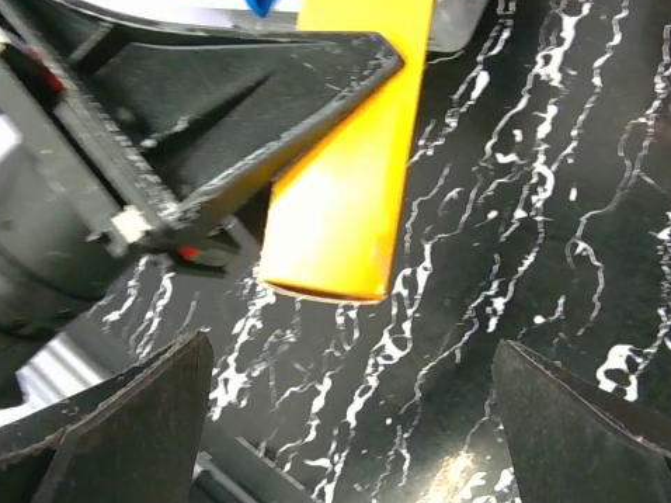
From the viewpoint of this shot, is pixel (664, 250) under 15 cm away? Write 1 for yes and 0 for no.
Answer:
0
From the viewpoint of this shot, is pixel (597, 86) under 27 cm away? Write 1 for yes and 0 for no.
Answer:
0
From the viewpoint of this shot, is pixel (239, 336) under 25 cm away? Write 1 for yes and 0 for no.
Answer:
0
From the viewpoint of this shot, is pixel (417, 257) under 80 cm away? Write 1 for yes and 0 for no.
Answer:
1
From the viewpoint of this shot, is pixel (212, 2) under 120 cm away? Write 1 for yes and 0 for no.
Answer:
1
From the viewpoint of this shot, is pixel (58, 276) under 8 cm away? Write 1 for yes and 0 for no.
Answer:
0
